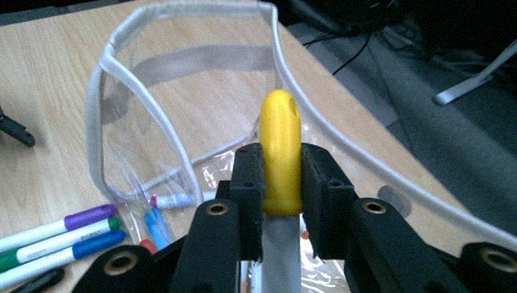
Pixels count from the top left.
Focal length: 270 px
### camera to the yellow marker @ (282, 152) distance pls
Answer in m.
0.095 metres

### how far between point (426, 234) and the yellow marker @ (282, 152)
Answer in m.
0.344 metres

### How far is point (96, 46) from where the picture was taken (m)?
0.424 metres

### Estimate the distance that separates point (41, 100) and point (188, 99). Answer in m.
0.194 metres

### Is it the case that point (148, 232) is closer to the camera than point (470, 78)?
yes

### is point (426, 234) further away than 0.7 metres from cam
no

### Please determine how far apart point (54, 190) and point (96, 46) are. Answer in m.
0.248 metres

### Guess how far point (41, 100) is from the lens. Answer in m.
0.358 metres

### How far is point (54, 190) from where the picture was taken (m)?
0.301 metres

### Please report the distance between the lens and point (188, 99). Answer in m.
0.396 metres

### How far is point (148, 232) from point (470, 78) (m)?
1.906 metres

